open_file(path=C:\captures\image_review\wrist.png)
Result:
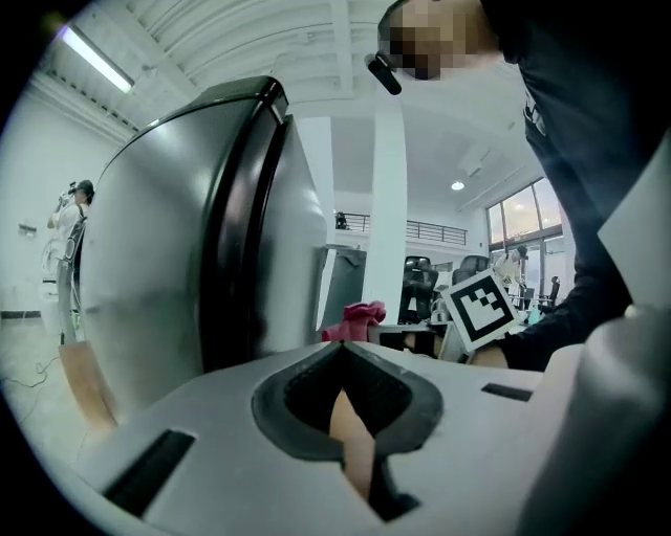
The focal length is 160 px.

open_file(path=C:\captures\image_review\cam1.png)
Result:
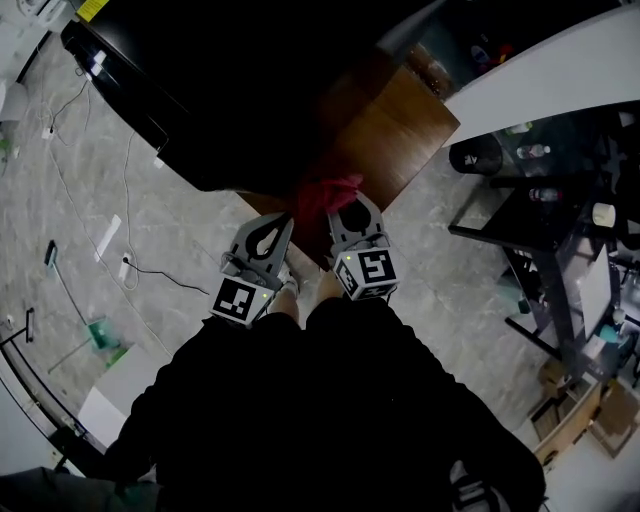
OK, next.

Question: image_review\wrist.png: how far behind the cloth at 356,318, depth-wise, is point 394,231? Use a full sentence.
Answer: The additional distance from the camera to point 394,231, beyond the cloth at 356,318, is 69.2 centimeters.

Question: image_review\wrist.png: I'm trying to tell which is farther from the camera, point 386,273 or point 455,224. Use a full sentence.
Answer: Given point 386,273 and point 455,224, the farther one from the lens is point 455,224.

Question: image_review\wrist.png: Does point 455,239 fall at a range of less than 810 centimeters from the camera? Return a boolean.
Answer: true

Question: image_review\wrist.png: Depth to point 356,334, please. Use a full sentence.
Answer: In camera coordinates, point 356,334 has a depth of 19.1 centimeters.

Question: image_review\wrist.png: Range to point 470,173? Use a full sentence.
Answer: Point 470,173 has a depth from the camera of 398.9 centimeters.

